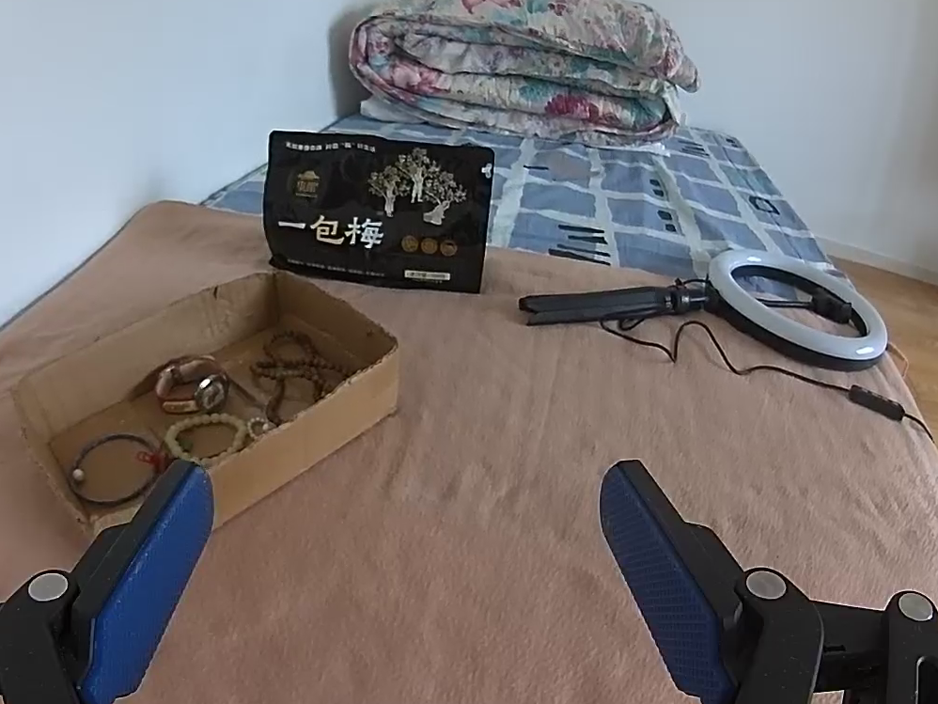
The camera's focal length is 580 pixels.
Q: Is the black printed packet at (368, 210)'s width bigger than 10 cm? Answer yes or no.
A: yes
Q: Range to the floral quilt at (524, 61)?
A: 110.4 cm
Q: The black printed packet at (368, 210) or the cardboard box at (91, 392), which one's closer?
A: the cardboard box
